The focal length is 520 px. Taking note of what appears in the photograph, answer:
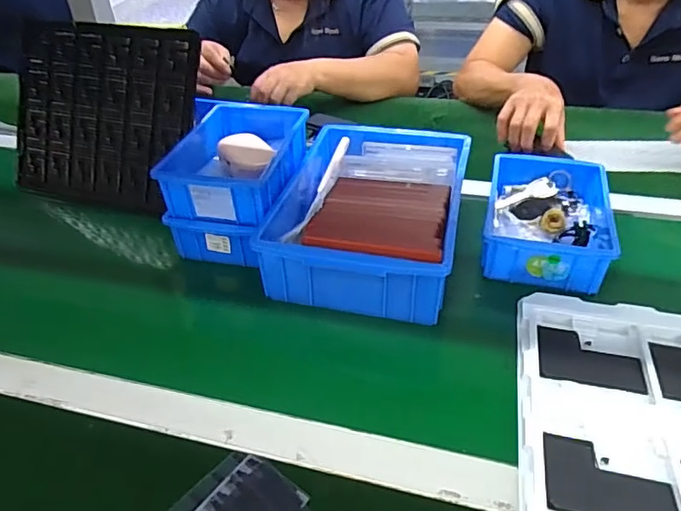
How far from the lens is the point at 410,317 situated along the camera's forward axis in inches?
21.71

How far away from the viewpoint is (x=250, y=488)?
1.344 ft

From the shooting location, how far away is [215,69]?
0.905 meters

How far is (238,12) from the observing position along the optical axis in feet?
3.623

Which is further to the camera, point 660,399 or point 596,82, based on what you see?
point 596,82

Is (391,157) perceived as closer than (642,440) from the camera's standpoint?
No

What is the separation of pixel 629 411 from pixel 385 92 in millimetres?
740

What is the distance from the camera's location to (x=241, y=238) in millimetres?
613

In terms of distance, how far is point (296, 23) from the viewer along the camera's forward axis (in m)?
1.095

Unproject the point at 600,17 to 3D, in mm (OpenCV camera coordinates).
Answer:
(457, -420, 944)

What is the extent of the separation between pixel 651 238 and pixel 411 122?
1.466 feet

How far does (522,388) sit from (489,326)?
0.162 m

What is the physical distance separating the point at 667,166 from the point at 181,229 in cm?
71.1

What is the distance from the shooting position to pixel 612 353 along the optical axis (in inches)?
20.06

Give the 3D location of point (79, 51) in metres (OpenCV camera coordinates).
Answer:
(-0.371, -0.289, 0.735)

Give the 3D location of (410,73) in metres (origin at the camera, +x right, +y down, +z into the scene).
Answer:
(0.135, -0.357, 1.037)

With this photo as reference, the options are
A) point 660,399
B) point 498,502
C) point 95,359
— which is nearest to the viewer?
point 498,502

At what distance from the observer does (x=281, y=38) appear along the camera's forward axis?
1.115 metres

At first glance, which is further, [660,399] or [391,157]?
[391,157]

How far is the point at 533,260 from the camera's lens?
0.575 metres

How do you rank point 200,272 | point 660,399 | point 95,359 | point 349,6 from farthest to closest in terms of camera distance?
point 349,6 > point 95,359 > point 200,272 > point 660,399

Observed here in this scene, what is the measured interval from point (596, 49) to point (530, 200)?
1.559ft

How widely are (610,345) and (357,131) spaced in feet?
1.375
